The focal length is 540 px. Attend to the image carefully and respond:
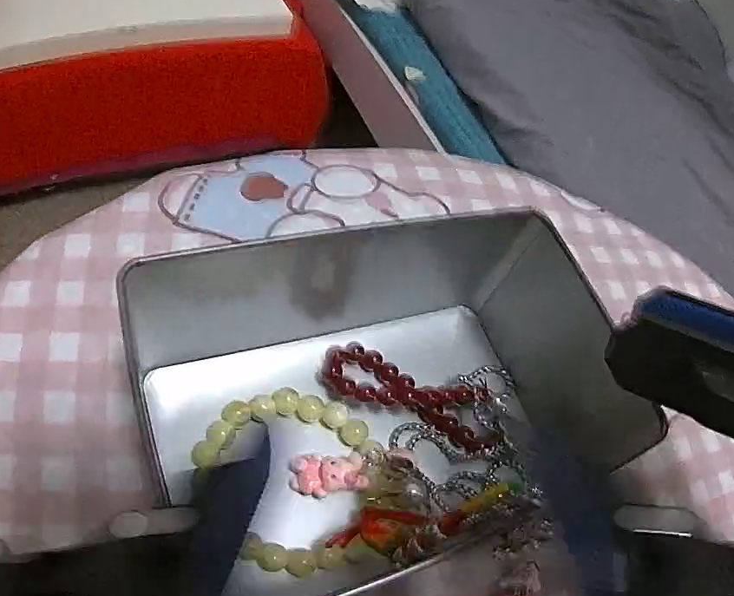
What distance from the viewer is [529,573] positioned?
0.571 ft

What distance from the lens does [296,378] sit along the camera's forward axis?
0.642 feet

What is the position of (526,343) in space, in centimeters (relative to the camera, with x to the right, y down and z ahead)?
(6.2, 1.8, 20.3)

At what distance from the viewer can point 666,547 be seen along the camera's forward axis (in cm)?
6.7

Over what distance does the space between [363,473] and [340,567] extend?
0.03 metres

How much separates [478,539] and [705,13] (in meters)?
1.81

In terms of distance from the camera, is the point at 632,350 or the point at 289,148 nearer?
the point at 632,350

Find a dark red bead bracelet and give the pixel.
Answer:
[403, 385]

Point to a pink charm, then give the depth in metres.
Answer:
(323, 473), 0.175 metres

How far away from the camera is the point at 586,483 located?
0.09 metres

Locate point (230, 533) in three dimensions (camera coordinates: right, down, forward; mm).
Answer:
(-24, 40, 84)

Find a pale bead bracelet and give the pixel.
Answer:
(298,411)

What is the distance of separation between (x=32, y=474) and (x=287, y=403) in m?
0.10

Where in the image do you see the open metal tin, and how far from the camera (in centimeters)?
(315, 285), 17.5 centimeters

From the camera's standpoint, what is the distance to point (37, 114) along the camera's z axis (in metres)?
0.81

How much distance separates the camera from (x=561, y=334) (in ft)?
0.60

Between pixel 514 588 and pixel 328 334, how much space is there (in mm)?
121

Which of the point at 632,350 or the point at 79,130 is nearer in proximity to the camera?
the point at 632,350

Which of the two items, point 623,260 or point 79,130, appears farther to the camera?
point 79,130

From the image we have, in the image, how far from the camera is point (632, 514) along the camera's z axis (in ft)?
0.25

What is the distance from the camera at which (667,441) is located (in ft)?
0.73

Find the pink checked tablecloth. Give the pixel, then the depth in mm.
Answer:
[55, 355], 175 mm
